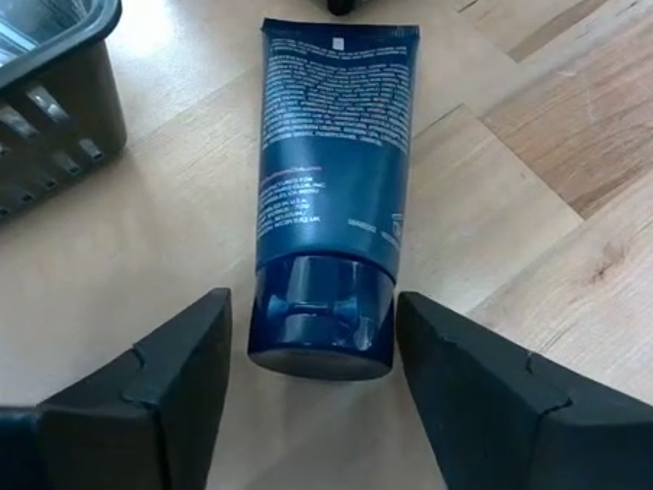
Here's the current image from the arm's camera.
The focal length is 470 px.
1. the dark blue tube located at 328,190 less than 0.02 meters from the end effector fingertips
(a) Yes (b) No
b
